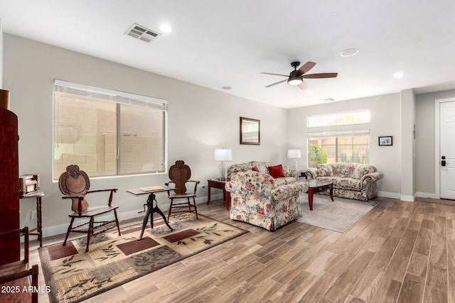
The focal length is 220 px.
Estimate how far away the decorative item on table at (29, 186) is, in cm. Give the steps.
Opposite edges: (29, 174), (29, 193)
Actual span ≈ 24.0 cm
Span in the image = 193 - 174 = 19 px
Distance from the camera = focal length · actual span / span in the image = 220 · 24.0 / 19 = 277.9 cm
